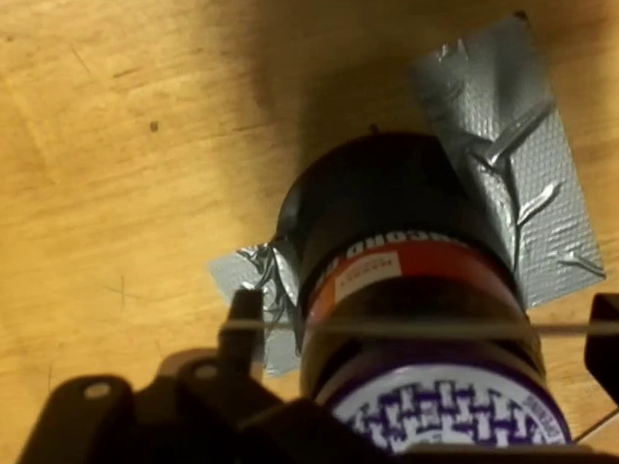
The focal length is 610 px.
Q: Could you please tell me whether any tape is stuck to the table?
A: Yes, there is.
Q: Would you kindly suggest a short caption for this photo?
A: Jar taped to a wooden table
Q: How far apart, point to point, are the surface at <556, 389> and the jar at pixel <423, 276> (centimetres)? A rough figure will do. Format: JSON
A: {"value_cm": 16}
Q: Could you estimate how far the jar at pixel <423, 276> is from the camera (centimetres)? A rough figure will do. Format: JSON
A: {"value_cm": 19}
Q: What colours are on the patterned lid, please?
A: Purple and white
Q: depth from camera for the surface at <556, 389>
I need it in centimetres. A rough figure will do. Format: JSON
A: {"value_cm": 31}
